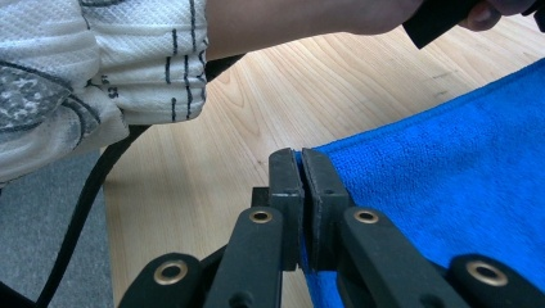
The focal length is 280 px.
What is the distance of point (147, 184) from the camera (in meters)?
0.21

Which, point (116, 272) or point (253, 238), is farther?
point (116, 272)

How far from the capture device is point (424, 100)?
25.2cm

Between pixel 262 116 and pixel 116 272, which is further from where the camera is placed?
pixel 262 116

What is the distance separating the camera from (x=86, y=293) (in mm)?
751

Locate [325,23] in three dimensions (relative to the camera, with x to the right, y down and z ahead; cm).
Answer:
(3.3, -7.9, 16.9)

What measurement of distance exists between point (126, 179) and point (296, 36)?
16.6 cm

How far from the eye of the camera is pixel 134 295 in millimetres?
50

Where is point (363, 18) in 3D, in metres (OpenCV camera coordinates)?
(0.056, -0.084, 0.172)

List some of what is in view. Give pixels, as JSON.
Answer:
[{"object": "blue cloth", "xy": [450, 193]}]

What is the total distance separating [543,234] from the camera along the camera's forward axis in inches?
6.43

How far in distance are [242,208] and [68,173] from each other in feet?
3.50

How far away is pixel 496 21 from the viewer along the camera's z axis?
0.580ft

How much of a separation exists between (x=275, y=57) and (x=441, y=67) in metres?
0.17

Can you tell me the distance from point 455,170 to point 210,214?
161 millimetres

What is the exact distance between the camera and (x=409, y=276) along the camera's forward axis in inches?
2.00

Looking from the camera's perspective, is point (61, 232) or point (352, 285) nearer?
point (352, 285)

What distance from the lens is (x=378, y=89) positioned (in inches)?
10.46
